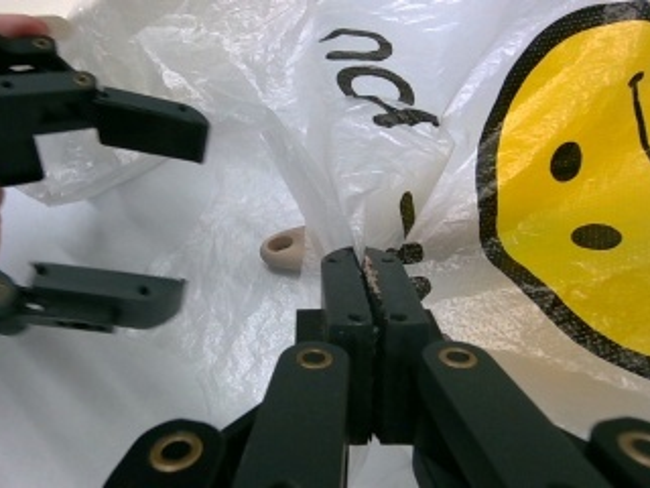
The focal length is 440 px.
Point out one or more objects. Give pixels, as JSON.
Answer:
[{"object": "bag", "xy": [616, 204]}]

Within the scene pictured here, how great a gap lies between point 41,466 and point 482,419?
0.201m

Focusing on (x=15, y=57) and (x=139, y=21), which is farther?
(x=139, y=21)

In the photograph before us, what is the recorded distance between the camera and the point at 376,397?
0.078 m

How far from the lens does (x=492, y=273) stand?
175mm

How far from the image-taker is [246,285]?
0.210m

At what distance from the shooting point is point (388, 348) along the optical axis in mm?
75

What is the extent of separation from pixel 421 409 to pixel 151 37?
234 mm

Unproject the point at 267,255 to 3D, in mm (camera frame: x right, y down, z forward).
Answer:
(-28, 5, 209)

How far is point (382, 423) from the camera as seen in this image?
0.250 ft

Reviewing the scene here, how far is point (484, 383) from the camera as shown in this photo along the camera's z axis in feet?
0.205

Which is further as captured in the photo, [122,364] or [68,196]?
[68,196]

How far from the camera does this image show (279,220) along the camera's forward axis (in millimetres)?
227

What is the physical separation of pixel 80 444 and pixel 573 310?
0.675 ft

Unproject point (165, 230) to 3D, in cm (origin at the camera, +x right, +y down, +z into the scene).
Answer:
(-8.7, -0.7, 24.0)

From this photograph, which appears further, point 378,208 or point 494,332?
point 494,332

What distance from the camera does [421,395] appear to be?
0.224ft

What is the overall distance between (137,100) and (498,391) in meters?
0.166
